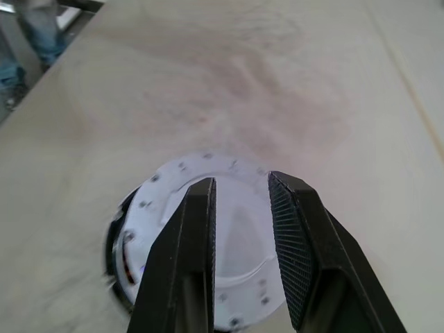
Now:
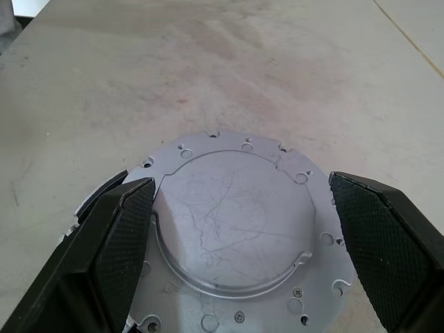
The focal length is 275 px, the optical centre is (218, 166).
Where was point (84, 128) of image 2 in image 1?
[121, 132]
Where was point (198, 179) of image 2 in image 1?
hidden
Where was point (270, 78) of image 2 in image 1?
[275, 111]
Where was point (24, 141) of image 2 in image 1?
[73, 136]
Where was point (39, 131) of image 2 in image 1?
[85, 129]
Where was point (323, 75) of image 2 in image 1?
[321, 115]
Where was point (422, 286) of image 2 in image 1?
on the gripper
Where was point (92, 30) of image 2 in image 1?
[134, 45]
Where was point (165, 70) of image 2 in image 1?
[190, 91]
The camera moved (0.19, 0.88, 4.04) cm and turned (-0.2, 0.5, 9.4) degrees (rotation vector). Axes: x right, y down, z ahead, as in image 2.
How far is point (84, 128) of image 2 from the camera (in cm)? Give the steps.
In image 1: (121, 132)
Lens distortion: small
Corrected for the turn = (121, 132) rotated by (0.2, -0.5, -9.4) degrees = (114, 147)
Disparity in x = 114 − 84 = 30 px
Pixels from centre = 114 − 218 = -104 px
Depth = (focal length × move right − pixels from centre × move ahead) / disparity = (275 × 0.19 − (-104) × 4.04) / 30 = (52.25 − (-420.16)) / 30 = 472.41 / 30 = 15.7 cm
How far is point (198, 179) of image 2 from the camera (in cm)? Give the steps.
In image 1: hidden, so can't triangulate
Depth by eye ≈ 10.3 cm
